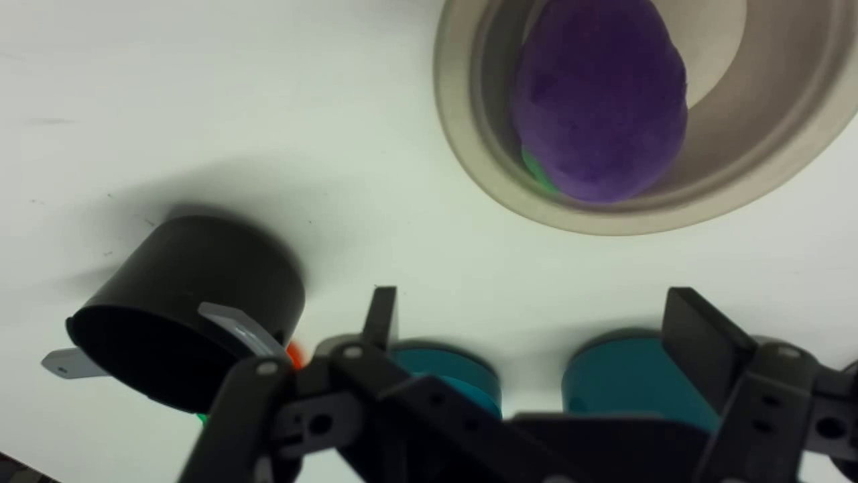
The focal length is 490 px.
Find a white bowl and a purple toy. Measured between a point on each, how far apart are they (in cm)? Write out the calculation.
White bowl: at (767, 49), depth: about 19.3 cm
Purple toy: at (600, 109), depth: about 16.6 cm
Offset across the image: about 8.1 cm
Depth offset = 19.3 - 16.6 = 2.7 cm
Distance = sqrt(offset across the image^2 + depth offset^2) = sqrt(8.1^2 + 2.7^2) = 8.5 cm
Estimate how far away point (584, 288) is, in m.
0.326
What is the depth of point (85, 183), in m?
0.310
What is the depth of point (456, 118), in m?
0.206
